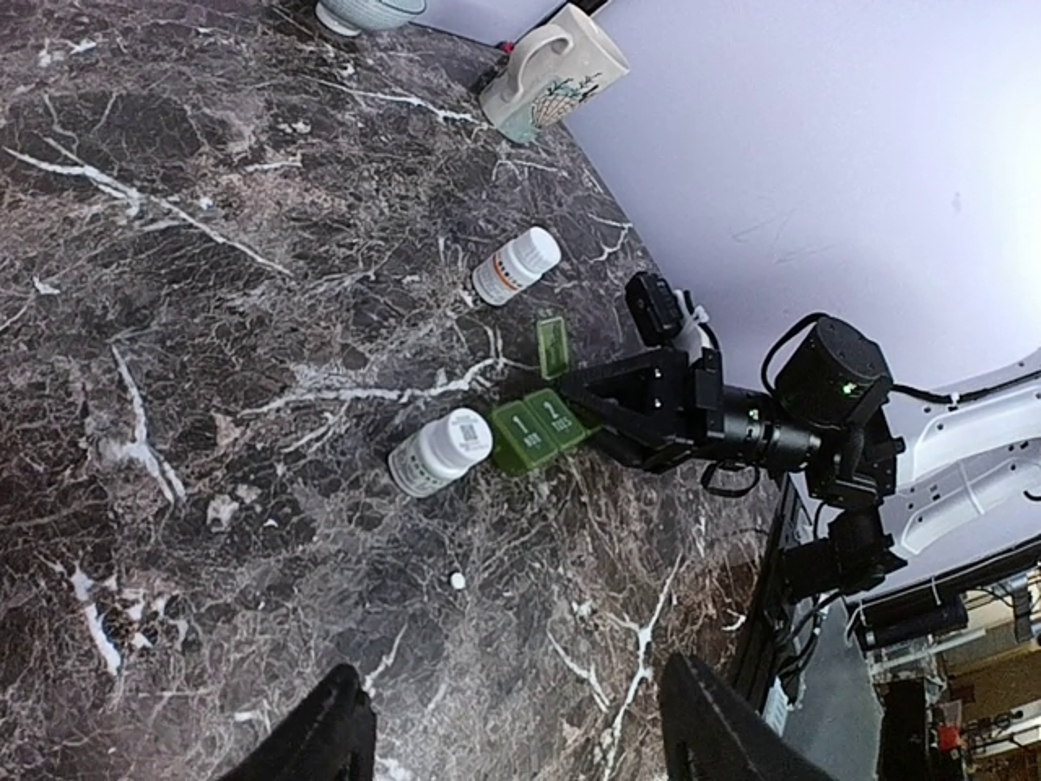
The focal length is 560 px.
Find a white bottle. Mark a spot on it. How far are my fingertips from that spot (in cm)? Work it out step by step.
Where the fingertips would meet: pixel (520, 688), depth ≈ 9.2 cm
White bottle: pixel (529, 256), depth ≈ 35.7 cm
Forward = object depth − fingertip depth = 35.7 − 9.2 = 26.5 cm
Right of the fingertips ≈ 1.2 cm
Down from the fingertips ≈ -14.3 cm
Straight-line distance = √(forward² + right² + down²) = √(26.5² + 1.2² + (-14.3)²) = 30.1 cm
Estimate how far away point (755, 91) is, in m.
0.611
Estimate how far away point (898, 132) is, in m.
0.527
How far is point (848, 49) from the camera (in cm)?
52.4
